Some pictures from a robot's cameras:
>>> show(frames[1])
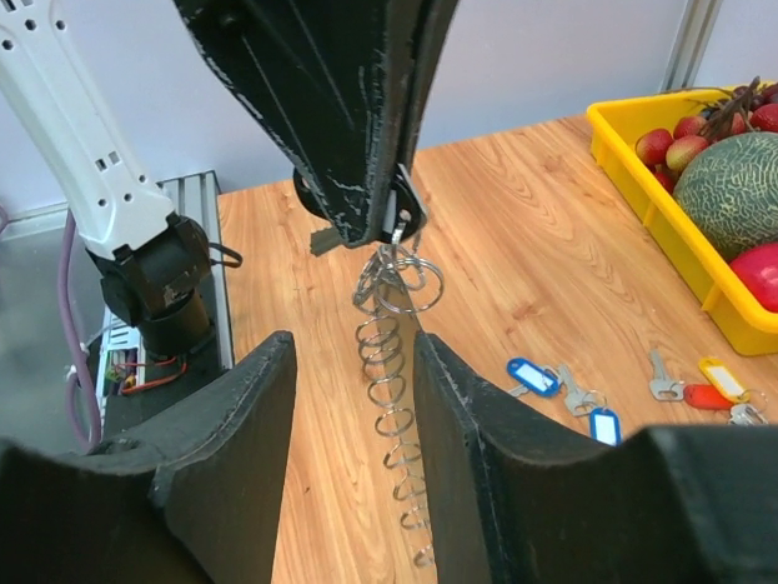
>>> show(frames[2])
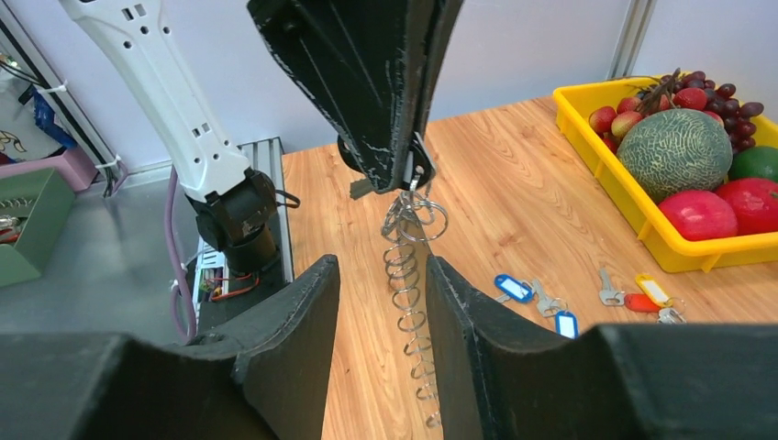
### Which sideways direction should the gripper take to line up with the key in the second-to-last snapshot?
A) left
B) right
B

